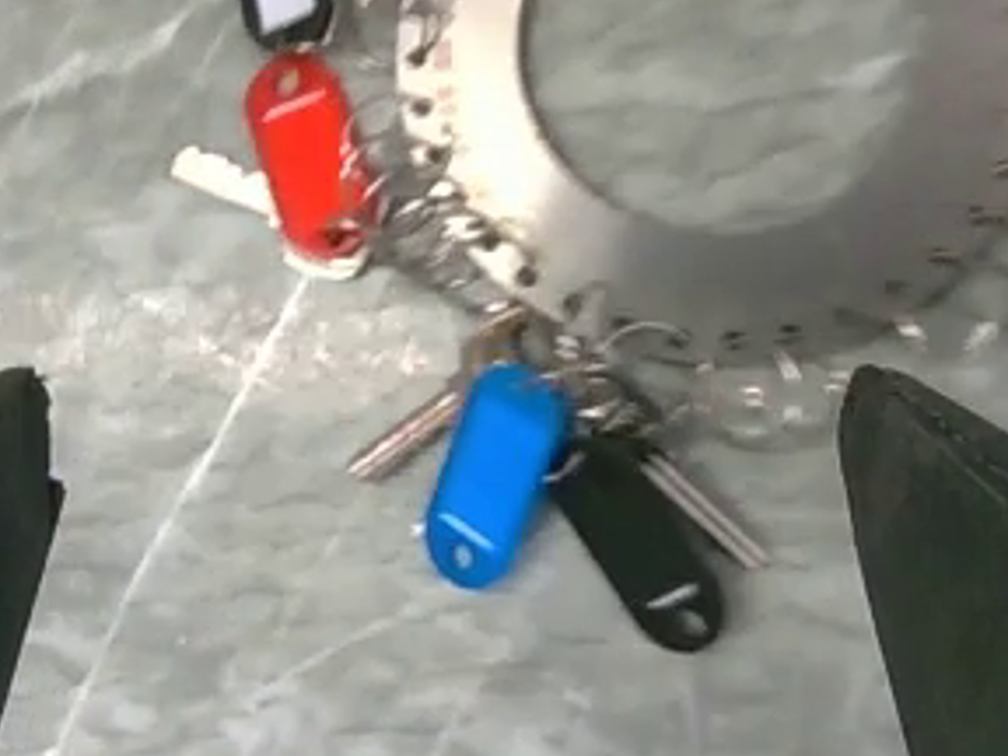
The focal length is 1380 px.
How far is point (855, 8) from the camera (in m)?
0.30
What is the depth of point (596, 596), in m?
0.28
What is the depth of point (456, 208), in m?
0.30
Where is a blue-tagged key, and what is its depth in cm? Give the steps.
Position in the image: (516, 421)
Edges: (458, 581), (534, 371)
Size in the image = √((534 − 458)² + (581 − 371)²) = 223 px
True size ≈ 4.6 cm
Depth = focal length × true size ÷ size in the image = 1380 × 4.6 ÷ 223 = 28.5 cm
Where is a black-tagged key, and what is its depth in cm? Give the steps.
Position in the image: (642, 537)
Edges: (578, 445), (708, 645)
Size in the image = √((708 − 578)² + (645 − 445)²) = 239 px
True size ≈ 4.7 cm
Depth = focal length × true size ÷ size in the image = 1380 × 4.7 ÷ 239 = 27.1 cm
